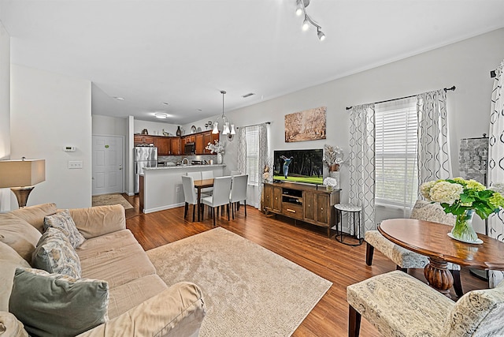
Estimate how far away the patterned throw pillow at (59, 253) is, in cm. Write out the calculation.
Opposite edges: (56, 228), (56, 274)
True span ≈ 26.5 cm
Span in pixels = 274 - 228 = 46 px
Focal length ≈ 210 px
Distance = focal length * true span / span in pixels = 210 * 26.5 / 46 = 121.0 cm
